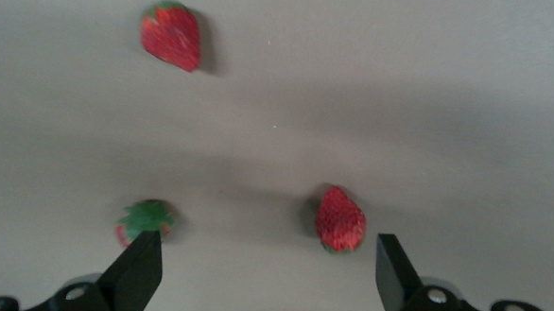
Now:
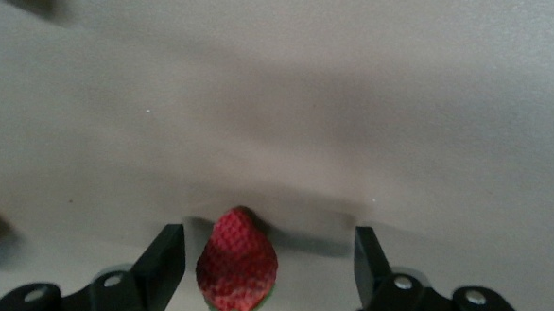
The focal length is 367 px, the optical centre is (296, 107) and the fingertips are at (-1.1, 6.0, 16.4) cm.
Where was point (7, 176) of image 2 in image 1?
[181, 178]
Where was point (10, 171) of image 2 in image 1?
[183, 174]
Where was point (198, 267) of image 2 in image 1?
[317, 225]
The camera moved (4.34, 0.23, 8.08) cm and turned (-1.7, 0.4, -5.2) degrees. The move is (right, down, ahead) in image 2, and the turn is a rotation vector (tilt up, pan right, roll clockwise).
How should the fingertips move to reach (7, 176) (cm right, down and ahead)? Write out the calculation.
Same point in image 1: (181, 178)
Lens distortion: small
Corrected for the turn = (181, 178) rotated by (1.7, -0.4, 5.2) degrees = (173, 156)
Disparity in x = 173 - 7 = 166 px
Pixels from centre = 173 - 296 = -123 px
Depth = (focal length · move right - pixels from centre · move ahead) / disparity = (367 · 4.34 - (-123) · 8.08) / 166 = (1592.78 - (-993.84)) / 166 = 2586.62 / 166 = 15.6 cm
Right of the camera ≈ -12.5 cm
Down from the camera ≈ 3.0 cm
From the fingertips = (right, down, depth) - fingertips = (-12.5, 3.0, 15.6) - (-1.1, 6.0, 16.4) = (-11.4, -3.0, -0.8) cm
Between the fingers? no
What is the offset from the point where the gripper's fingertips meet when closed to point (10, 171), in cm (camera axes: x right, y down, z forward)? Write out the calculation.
Same point in image 1: (183, 174)
Lens distortion: small
Corrected for the turn = (183, 174) rotated by (1.7, -0.4, 5.2) degrees = (176, 152)
Disparity in x = 176 - 10 = 166 px
Pixels from centre = 176 - 296 = -120 px
Depth = (focal length · move right - pixels from centre · move ahead) / disparity = (367 · 4.34 - (-120) · 8.08) / 166 = (1592.78 - (-969.6)) / 166 = 2562.38 / 166 = 15.4 cm
Right of the camera = (x - centre x) · depth / focal length = (10 - 296) · 15.4 / 367 = -12.0 cm
Down from the camera = (y - centre y) · depth / focal length = (171 - 107) · 15.4 / 367 = 2.7 cm
From the fingertips = (right, down, depth) - fingertips = (-12.0, 2.7, 15.4) - (-1.1, 6.0, 16.4) = (-10.9, -3.3, -1.0) cm
Between the fingers? no
